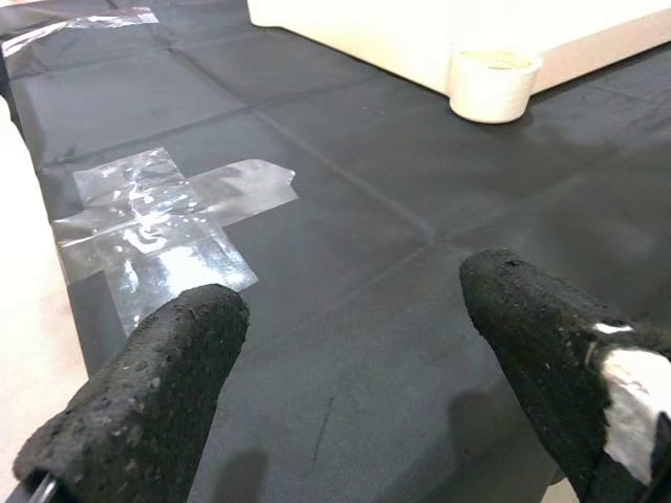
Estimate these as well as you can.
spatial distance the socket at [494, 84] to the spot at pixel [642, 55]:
22.7 cm
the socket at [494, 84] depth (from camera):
28.4 cm
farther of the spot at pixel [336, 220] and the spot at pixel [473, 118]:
the spot at pixel [473, 118]
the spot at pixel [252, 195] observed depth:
24.8 cm
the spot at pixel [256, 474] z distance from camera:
13.9 cm
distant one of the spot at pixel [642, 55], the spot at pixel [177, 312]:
the spot at pixel [642, 55]
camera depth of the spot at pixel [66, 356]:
17.3 cm
